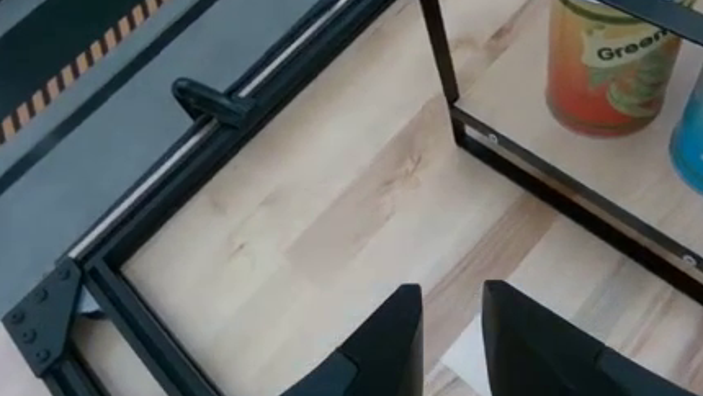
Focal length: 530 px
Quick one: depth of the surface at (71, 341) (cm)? 37.4
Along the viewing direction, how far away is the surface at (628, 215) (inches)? 10.7
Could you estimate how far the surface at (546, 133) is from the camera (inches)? 12.0
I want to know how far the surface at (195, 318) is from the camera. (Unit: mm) 366
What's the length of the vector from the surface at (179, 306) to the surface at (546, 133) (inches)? 10.6
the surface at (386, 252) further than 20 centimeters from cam Yep.
